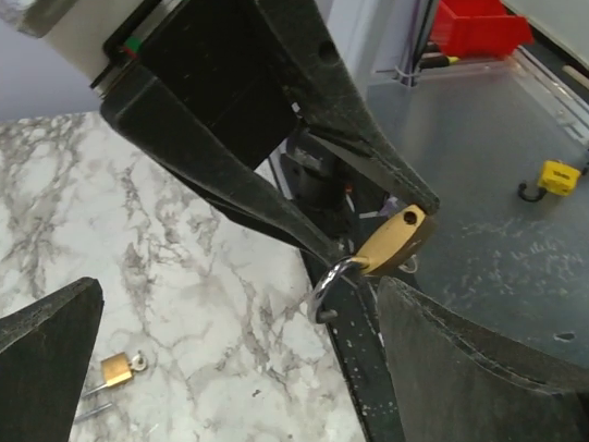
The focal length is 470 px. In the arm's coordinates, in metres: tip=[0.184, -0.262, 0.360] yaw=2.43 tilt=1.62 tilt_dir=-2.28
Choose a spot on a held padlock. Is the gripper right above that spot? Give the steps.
Held padlock: pixel (394, 240)
Where the gripper would land: below the image
Error right in the image: about 0.062 m
Error up in the image: about 0.039 m
Image right, in the arm's axes = (cos(yaw), sin(yaw)) = (cos(2.43), sin(2.43)) = (-0.757, 0.653)
Image up, in the arm's axes = (-sin(yaw), cos(yaw)) = (-0.653, -0.757)
Move = error right * image right + error up * image up = 0.062 * (-0.757, 0.653) + 0.039 * (-0.653, -0.757) = (-0.072, 0.011) m
New position = tip + move = (0.184, -0.262) + (-0.072, 0.011) = (0.112, -0.251) m
Distance to move = sqrt((-0.072)^2 + 0.011^2) = 0.073 m
Lined up (within 0.02 m)? 0.073 >= 0.02, so no
